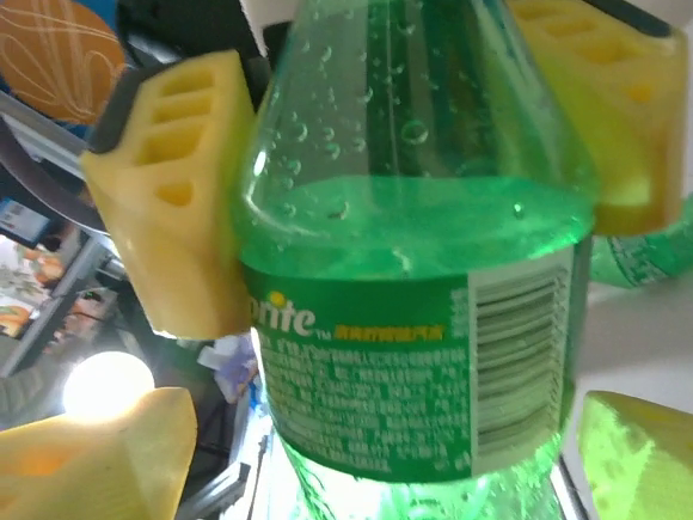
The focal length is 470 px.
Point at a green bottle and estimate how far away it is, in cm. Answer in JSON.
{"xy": [428, 243], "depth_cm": 5.3}
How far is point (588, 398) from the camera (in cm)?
9.3
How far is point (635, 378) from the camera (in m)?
0.40
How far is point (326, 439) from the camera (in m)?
0.07
